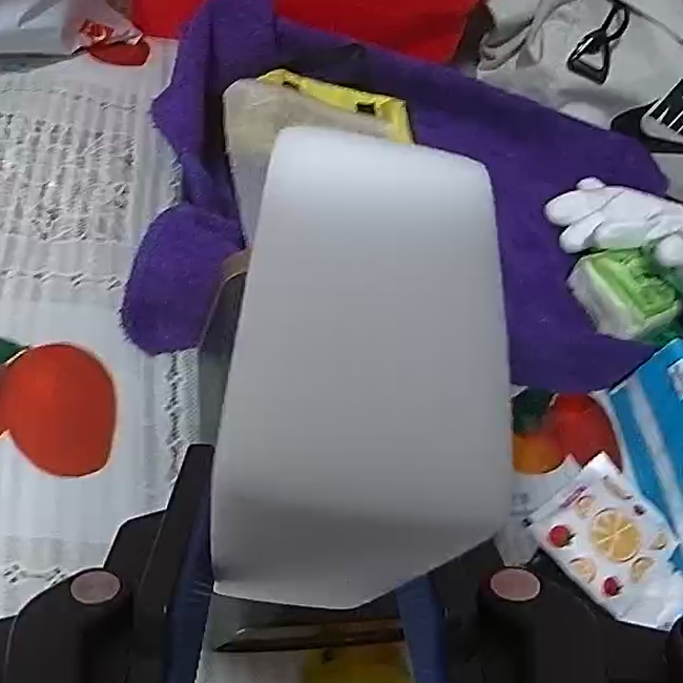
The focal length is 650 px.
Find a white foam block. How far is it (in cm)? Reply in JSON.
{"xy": [361, 463], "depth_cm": 5.9}
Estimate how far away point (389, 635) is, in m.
0.204
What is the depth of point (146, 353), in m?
0.246
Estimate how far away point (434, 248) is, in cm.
7.1
